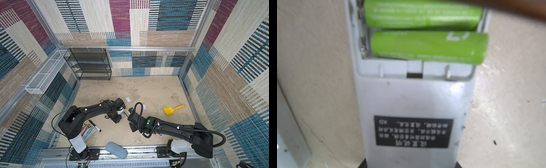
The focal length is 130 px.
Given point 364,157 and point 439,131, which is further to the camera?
point 364,157

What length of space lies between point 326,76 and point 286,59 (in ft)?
0.072

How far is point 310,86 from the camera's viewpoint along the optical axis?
0.244 ft

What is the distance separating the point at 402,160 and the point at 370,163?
0.72 inches

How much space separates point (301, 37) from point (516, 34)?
0.350 ft

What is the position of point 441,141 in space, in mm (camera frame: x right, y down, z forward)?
(15, 27, 62)

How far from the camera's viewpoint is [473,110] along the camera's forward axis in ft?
0.257

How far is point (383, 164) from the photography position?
0.222 ft

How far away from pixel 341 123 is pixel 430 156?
6.1 cm

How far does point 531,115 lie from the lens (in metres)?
0.079

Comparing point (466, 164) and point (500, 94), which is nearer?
point (500, 94)

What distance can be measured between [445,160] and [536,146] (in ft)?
0.231

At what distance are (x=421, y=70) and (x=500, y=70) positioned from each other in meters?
0.046

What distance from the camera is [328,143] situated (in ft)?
0.293

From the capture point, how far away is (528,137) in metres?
0.084

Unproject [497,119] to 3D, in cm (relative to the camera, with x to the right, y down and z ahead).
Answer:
(5.4, 2.1, 8.0)

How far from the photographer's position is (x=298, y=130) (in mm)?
83

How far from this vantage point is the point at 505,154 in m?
0.090

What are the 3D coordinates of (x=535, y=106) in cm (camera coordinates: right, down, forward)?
(7.3, 1.2, 7.6)

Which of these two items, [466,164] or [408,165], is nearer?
[408,165]

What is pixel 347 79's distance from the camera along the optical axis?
0.239 ft
